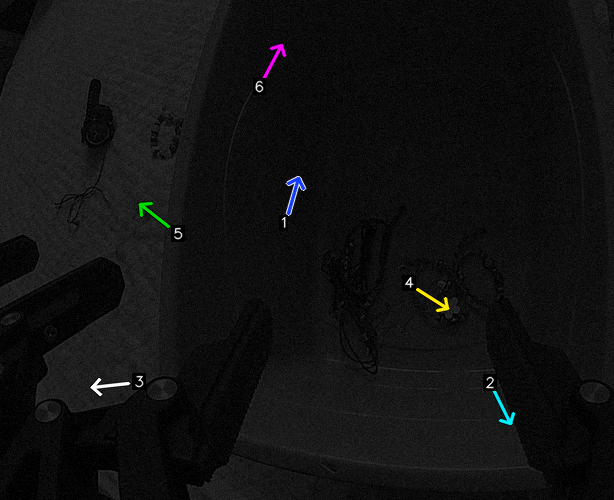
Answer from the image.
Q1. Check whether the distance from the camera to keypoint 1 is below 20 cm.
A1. No

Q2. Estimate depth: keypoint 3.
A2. The range from the camera to keypoint 3 is 52.3 cm.

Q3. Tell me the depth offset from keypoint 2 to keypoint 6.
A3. Depth-wise, keypoint 6 exceeds keypoint 2 by 12.1 cm.

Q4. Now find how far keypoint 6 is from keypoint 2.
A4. Keypoint 2 and keypoint 6 are 33.6 cm apart.

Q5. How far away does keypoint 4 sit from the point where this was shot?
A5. Relative to the camera, keypoint 4 sits at a depth of 34.3 cm.

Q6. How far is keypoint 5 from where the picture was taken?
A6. The camera sees keypoint 5 at a depth of 51.4 cm.

